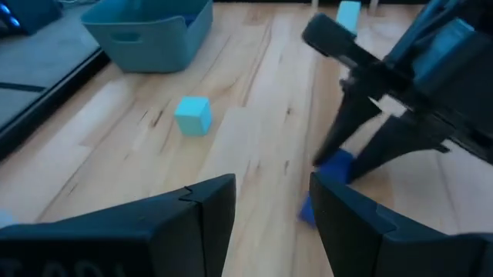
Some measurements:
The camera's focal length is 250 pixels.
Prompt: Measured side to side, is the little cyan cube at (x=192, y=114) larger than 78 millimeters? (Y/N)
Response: N

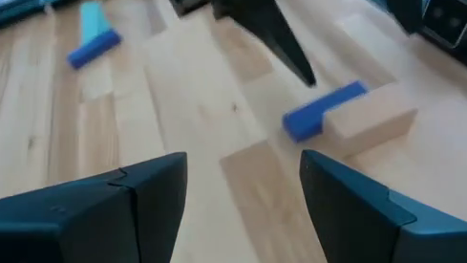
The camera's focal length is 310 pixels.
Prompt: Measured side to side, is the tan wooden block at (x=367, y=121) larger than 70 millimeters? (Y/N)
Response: N

